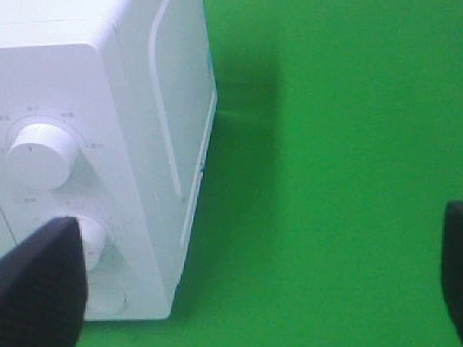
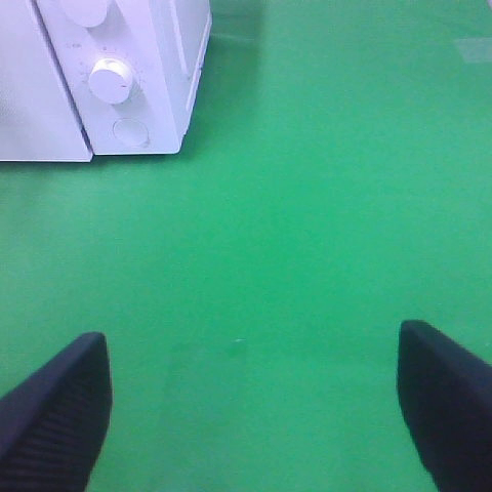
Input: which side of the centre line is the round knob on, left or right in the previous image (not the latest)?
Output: Left
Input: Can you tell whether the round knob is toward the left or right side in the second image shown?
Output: Left
